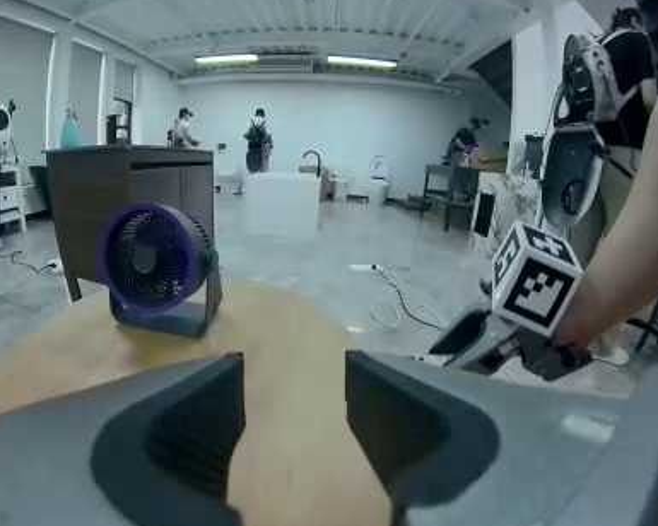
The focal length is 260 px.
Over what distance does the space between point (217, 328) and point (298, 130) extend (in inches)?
190.99

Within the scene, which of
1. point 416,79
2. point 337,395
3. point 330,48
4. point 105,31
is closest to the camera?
point 337,395

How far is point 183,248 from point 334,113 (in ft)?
16.11

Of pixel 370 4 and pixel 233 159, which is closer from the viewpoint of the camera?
pixel 370 4

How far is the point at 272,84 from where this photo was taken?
4050 millimetres

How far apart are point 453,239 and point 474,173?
37.46 inches

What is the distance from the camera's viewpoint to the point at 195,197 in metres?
1.21

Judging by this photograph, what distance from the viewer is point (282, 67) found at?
12.496 feet

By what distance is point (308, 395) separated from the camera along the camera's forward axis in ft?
0.94

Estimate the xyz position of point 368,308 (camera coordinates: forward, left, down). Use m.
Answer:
(1.366, -0.207, 0.239)

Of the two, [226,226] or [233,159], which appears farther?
[233,159]

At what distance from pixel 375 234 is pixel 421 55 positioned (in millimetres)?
3213

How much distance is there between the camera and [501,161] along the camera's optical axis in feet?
10.00

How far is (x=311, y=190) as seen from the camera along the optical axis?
2.23 m

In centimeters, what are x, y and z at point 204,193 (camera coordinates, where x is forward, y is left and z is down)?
(131.0, 70.5, -38.6)

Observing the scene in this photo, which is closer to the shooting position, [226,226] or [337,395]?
[337,395]

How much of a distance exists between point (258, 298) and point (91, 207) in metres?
0.81

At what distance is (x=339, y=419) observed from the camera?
0.26m

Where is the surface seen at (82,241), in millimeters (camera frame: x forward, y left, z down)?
(741, 959, -54)

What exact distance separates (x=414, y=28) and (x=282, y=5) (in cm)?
188.4

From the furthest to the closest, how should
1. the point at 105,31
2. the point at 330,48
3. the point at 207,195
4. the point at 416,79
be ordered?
the point at 416,79
the point at 330,48
the point at 105,31
the point at 207,195

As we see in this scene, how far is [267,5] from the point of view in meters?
2.28

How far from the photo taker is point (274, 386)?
0.29 m
